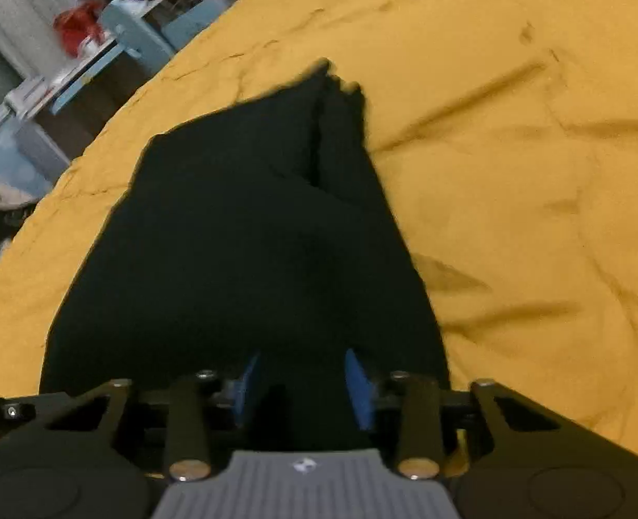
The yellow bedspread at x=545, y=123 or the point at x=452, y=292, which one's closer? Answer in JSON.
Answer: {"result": "point at x=452, y=292"}
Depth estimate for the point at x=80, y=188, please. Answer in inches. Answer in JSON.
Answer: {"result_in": 21.5}
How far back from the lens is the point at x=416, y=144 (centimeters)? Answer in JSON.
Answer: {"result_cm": 25.7}
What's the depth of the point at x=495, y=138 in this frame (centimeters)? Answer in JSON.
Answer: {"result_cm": 22.4}
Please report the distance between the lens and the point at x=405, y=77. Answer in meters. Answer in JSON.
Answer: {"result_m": 0.324}
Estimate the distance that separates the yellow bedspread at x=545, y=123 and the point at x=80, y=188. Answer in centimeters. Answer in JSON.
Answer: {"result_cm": 63.0}
